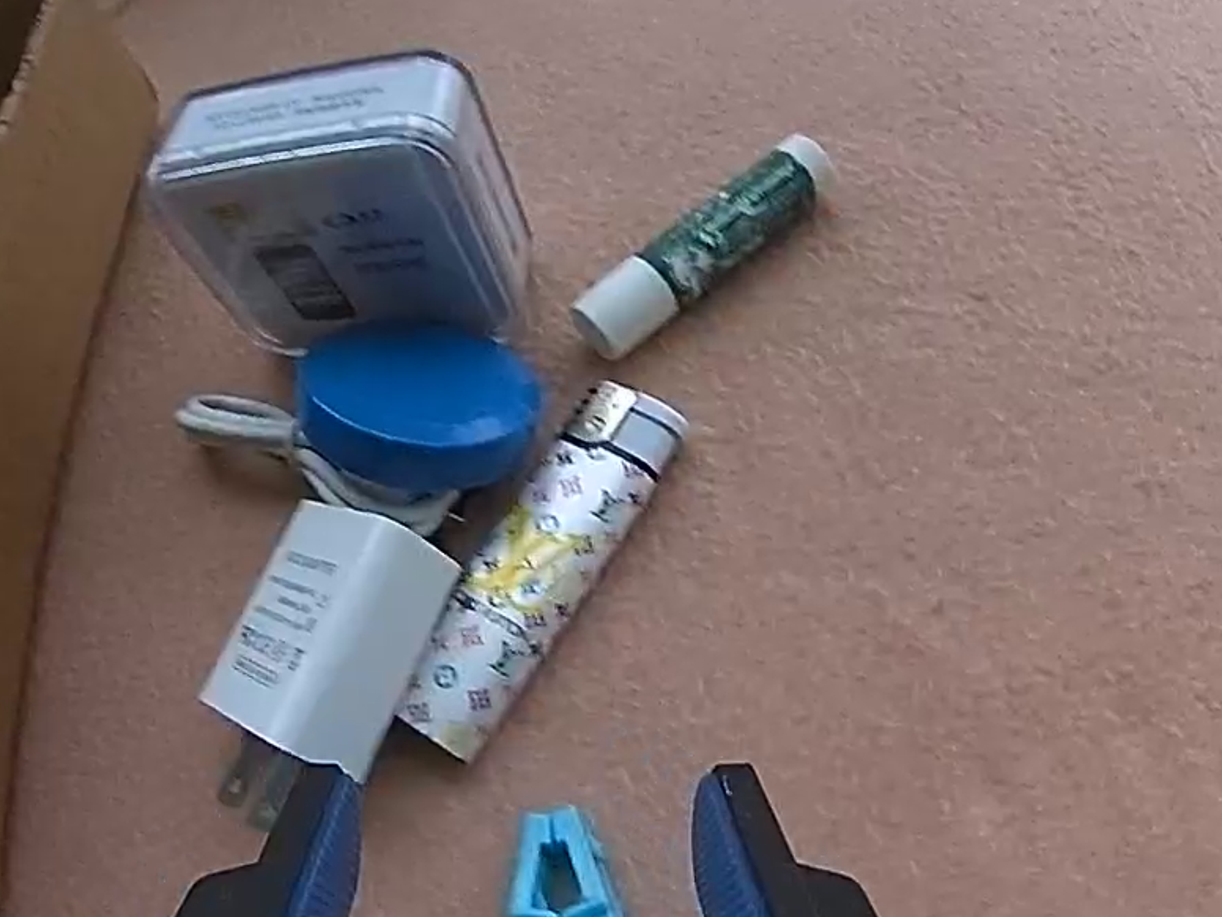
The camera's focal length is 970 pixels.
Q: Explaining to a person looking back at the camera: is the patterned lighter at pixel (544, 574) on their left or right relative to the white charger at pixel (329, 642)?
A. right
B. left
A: B. left
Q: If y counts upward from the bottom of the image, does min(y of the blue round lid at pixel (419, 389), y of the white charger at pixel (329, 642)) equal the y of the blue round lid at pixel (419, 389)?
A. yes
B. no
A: B. no
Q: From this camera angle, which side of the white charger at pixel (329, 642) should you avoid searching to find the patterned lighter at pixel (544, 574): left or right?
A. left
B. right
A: A. left
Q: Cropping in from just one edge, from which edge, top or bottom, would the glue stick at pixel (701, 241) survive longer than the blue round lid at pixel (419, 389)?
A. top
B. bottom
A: B. bottom
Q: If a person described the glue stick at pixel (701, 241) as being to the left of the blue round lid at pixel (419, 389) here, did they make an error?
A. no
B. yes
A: B. yes
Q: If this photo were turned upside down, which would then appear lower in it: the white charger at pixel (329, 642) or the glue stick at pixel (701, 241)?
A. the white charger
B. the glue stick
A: B. the glue stick
